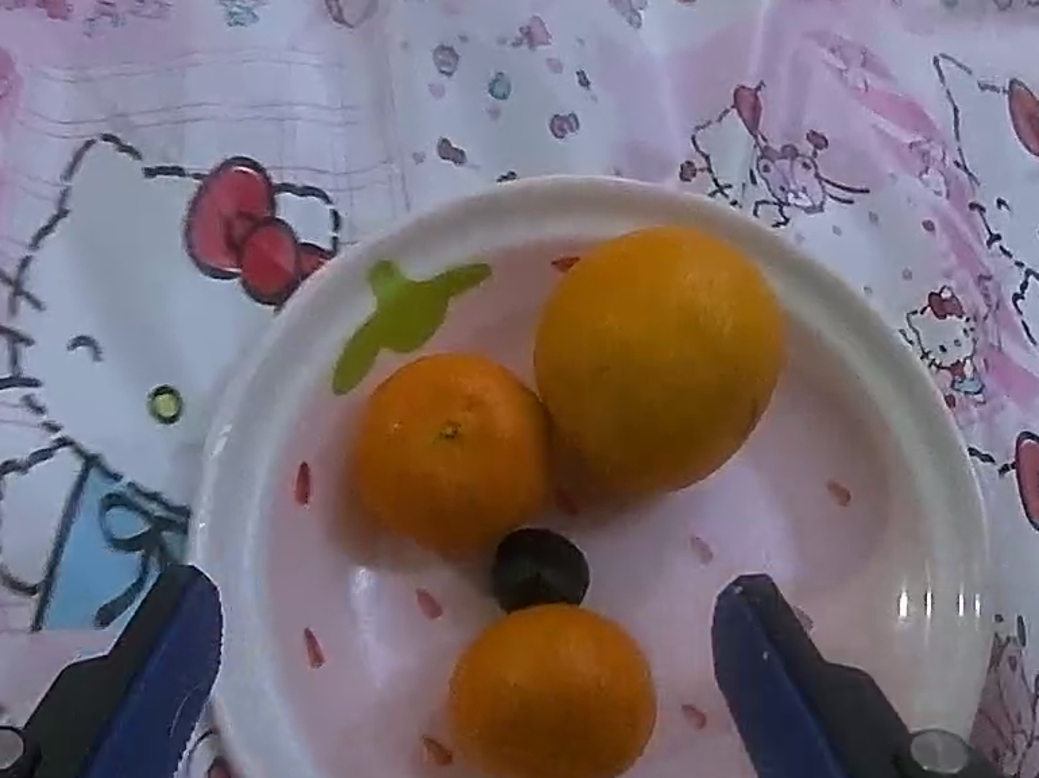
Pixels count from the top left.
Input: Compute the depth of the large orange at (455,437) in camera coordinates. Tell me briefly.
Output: Roughly 18 cm from the viewpoint.
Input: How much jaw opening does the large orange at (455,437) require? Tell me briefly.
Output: 4 cm or so.
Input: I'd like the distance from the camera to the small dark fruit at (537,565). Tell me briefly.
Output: 18 cm, roughly.
